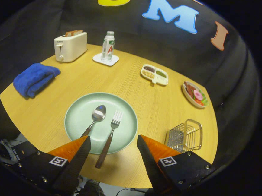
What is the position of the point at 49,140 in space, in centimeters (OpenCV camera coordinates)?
(-21.6, 13.8, 17.7)

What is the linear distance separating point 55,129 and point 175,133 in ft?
1.172

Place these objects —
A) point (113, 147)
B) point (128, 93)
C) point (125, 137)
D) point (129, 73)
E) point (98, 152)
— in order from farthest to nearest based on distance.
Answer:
point (129, 73) > point (128, 93) > point (125, 137) > point (113, 147) > point (98, 152)

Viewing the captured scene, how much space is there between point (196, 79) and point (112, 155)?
737 millimetres

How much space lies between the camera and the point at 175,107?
0.391 m

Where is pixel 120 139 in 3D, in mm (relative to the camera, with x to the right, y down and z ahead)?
(-26, 125, 240)

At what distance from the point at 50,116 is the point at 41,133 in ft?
0.235

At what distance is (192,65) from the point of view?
1.774 feet

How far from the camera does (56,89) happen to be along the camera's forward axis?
296mm

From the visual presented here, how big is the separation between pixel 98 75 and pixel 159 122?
1.073 ft

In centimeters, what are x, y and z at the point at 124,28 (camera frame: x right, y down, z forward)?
(-2.1, -50.4, 48.0)

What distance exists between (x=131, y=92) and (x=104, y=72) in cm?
16.4

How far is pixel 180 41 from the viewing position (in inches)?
17.48

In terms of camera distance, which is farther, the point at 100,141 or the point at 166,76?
the point at 166,76

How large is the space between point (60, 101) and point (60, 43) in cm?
33.7

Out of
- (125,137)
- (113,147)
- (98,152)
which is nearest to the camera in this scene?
(98,152)

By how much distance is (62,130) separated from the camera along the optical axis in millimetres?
213

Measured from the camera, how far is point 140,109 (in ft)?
1.125

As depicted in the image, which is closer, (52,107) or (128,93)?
(52,107)

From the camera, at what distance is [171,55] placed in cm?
54.6

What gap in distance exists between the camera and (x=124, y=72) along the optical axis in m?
0.464

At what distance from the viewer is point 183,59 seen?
535 millimetres
